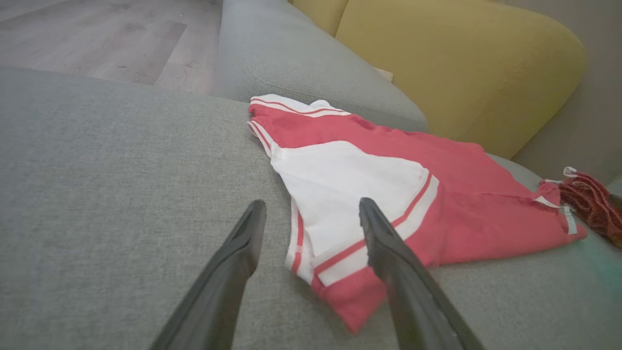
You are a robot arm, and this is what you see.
| less depth (the spot at (x=459, y=92) vs the spot at (x=273, y=133)) | the spot at (x=273, y=133) |
| lens-to-spot at (x=552, y=38) distance | 518 millimeters |
| depth to the spot at (x=137, y=198) | 136 millimeters |
| distance from the spot at (x=194, y=271) to the spot at (x=137, y=198) | 59 millimeters |
| the spot at (x=194, y=271) distance from viewpoint | 116 millimeters |
| sensor-to-spot at (x=80, y=18) distance | 1257 millimeters |
